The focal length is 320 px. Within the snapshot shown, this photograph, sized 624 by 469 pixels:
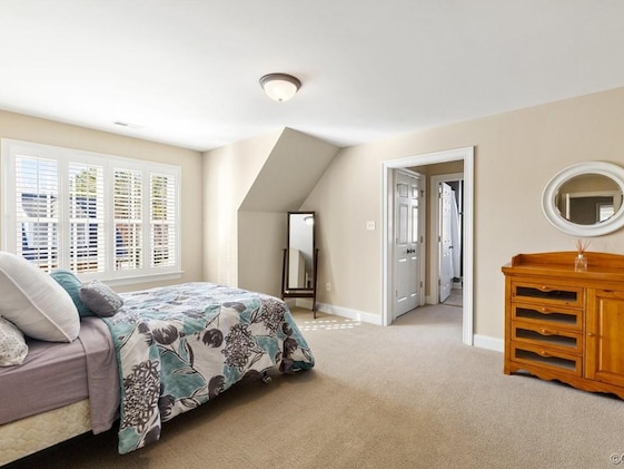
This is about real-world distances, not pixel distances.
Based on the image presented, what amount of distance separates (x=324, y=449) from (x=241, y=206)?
3.26 metres

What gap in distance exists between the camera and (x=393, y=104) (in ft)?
9.84

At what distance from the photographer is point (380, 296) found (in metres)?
4.14

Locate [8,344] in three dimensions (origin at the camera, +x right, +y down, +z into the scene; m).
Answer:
(-1.33, 0.48, 1.47)

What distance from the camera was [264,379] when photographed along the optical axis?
2535mm

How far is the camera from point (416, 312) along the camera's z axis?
15.5 ft

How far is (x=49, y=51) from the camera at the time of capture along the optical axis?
2.24 meters

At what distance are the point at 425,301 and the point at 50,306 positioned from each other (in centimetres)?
477

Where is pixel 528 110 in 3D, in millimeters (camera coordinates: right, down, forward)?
(2058, -1169, 2985)

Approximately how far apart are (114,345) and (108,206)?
291 centimetres

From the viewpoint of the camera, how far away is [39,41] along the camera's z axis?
2.12 metres

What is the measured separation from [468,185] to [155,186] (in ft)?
13.2

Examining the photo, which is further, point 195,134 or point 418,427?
point 195,134

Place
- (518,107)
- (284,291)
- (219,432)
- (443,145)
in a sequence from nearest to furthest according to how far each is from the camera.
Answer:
(219,432)
(518,107)
(443,145)
(284,291)

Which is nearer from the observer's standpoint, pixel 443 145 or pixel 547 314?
pixel 547 314

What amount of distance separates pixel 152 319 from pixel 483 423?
2182 mm

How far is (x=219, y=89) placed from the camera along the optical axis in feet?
9.15

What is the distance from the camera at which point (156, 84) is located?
8.83 ft

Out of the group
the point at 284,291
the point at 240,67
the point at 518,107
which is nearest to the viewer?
the point at 240,67

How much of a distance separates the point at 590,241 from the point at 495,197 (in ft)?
2.80

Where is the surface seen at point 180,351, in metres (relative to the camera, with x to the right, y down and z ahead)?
(-0.81, 0.72, 2.03)

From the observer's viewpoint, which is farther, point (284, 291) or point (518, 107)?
point (284, 291)

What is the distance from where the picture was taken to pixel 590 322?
233 cm
